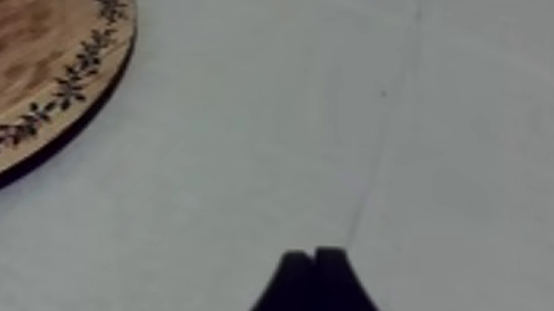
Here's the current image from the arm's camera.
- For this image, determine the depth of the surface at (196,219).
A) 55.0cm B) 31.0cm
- B
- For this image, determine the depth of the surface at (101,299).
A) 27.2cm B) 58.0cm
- A
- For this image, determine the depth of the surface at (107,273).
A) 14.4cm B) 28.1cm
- B
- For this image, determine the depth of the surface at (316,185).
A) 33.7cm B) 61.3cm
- A
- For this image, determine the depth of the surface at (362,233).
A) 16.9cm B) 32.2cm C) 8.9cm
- B
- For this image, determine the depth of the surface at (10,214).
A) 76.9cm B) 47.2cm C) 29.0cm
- C
